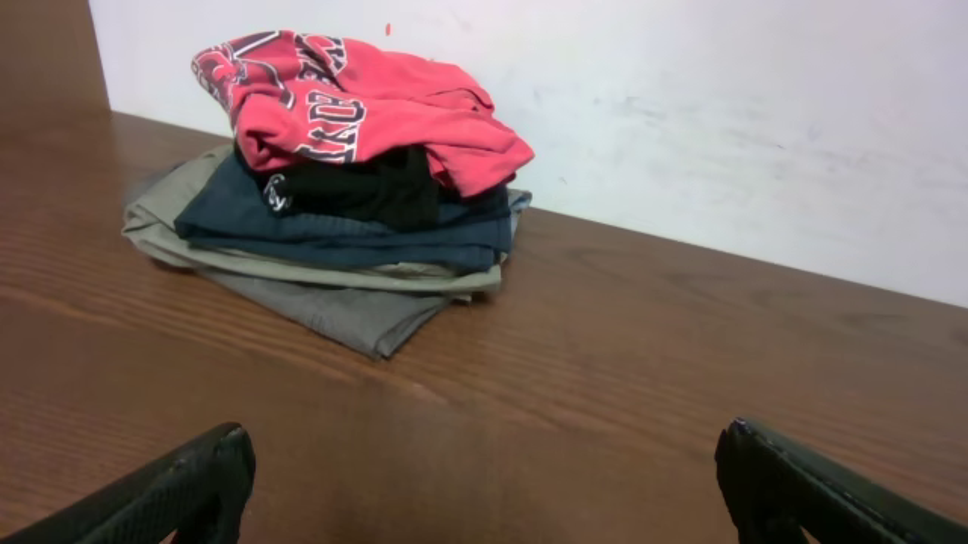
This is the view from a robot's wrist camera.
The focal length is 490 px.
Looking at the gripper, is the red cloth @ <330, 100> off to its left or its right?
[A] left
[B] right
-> [A] left
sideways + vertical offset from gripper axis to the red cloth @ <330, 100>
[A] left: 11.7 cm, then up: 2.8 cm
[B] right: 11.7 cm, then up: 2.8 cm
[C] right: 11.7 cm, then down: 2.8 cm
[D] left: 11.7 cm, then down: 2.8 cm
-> [A] left: 11.7 cm, then up: 2.8 cm
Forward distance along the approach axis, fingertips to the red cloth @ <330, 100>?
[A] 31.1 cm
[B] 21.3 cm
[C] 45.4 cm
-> [A] 31.1 cm
